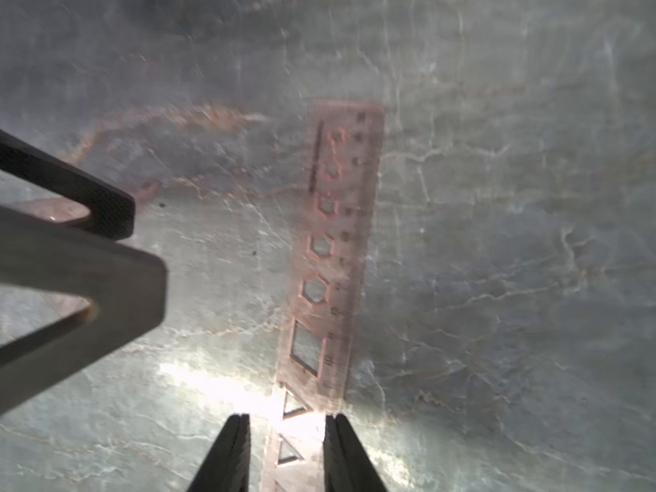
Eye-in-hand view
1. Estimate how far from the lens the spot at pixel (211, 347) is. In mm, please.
145
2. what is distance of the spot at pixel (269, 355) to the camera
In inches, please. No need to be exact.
6
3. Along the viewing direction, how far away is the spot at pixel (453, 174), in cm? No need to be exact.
14
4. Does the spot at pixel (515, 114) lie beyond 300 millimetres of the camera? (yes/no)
No.
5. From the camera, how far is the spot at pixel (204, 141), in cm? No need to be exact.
15
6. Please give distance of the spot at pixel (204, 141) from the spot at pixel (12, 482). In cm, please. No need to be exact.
20
